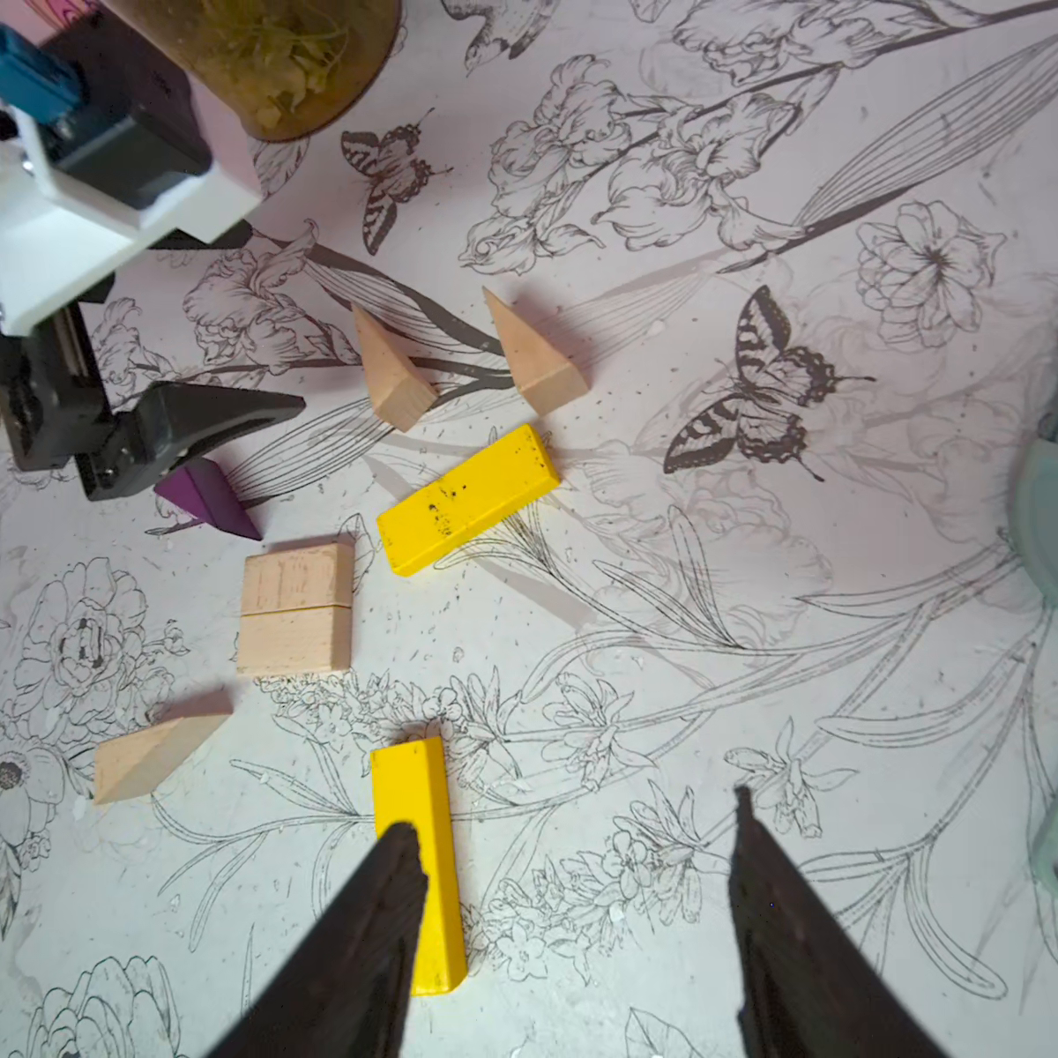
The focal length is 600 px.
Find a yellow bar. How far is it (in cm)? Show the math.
Pixel: (506, 475)
Endpoints: (385, 550), (545, 452)
Span in pixels = √((545 − 385)² + (550 − 452)²) = 188 px
True span ≈ 9.1 cm
Distance = focal length × true span / span in pixels = 600 × 9.1 / 188 = 29.0 cm
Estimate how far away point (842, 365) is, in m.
0.257
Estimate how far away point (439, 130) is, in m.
0.362
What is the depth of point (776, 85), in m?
0.296
